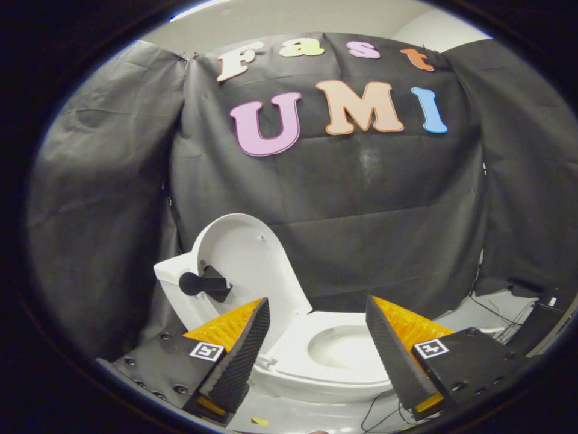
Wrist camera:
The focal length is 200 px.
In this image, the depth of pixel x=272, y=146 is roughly 71.5 cm.
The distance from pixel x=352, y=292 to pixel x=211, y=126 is 103.1 cm.
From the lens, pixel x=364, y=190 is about 70.5 cm away.
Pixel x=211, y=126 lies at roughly 74.1 cm from the camera.
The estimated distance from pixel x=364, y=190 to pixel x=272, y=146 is 40.5 cm.
